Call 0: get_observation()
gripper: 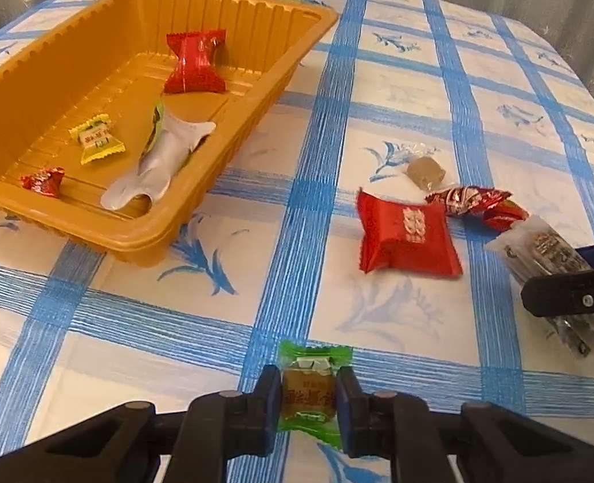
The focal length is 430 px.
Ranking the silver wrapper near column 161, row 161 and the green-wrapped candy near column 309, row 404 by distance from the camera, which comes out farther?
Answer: the silver wrapper
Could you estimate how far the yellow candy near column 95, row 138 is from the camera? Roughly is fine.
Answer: about 268 mm
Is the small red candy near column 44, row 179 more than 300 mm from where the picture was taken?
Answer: no
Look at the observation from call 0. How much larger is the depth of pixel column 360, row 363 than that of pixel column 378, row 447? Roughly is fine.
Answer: about 103 mm
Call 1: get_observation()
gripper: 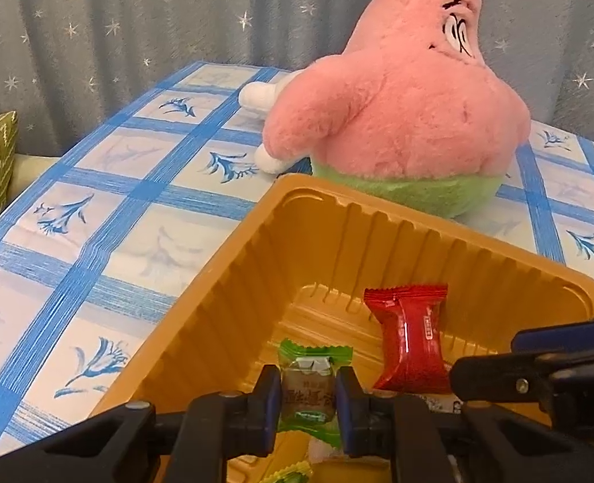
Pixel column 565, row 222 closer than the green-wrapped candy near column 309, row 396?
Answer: no
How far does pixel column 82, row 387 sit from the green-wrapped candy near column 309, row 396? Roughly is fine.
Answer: about 163 mm
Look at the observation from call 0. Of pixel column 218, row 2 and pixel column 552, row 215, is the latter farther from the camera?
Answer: no
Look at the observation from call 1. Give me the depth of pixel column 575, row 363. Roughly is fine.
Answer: about 98 mm
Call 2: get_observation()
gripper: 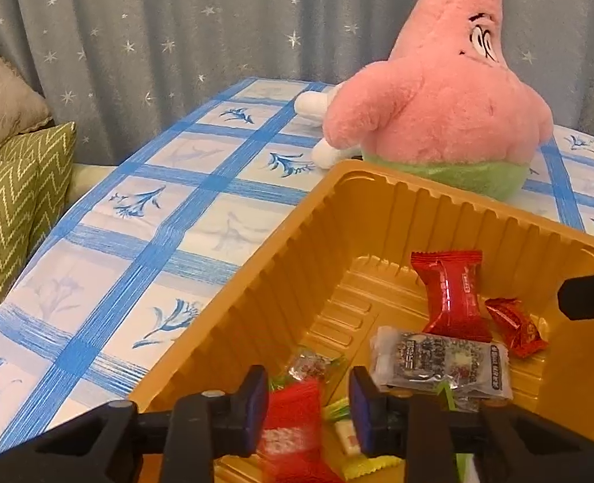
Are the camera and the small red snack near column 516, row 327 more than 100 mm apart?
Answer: yes
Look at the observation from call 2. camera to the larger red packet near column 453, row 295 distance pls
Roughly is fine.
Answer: about 253 mm
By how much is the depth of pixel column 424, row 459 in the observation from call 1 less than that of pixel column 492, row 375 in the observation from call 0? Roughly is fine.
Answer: 127 mm
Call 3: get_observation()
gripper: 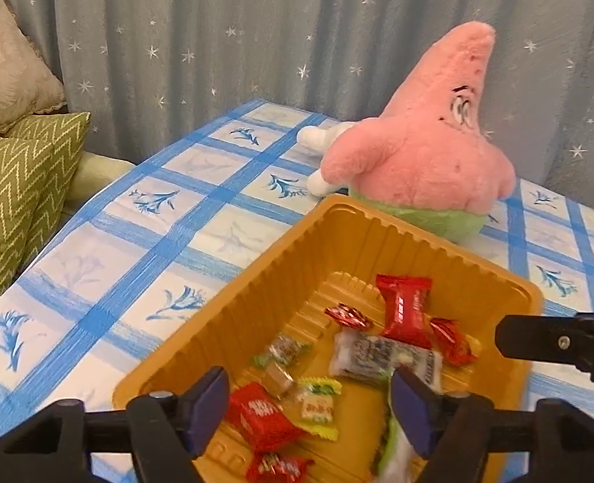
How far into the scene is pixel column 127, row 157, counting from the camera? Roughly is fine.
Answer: about 1064 mm
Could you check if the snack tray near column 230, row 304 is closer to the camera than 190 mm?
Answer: no
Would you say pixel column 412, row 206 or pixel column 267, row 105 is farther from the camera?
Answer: pixel column 267, row 105
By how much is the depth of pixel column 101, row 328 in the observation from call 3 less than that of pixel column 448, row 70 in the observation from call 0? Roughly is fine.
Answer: 82 mm
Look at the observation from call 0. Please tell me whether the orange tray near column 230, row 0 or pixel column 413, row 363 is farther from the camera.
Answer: the orange tray near column 230, row 0
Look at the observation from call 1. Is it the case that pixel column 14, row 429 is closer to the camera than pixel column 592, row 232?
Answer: yes
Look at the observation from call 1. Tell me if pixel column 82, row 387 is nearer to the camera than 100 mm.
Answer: no
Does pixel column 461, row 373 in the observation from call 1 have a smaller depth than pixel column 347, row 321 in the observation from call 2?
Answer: yes
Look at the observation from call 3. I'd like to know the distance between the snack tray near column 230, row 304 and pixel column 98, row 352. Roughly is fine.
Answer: about 125 mm
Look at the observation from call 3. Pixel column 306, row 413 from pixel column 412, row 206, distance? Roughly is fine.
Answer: about 215 mm
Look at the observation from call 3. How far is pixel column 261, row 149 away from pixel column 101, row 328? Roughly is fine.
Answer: about 357 mm
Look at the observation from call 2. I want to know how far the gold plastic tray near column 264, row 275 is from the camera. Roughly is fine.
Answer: about 232 mm
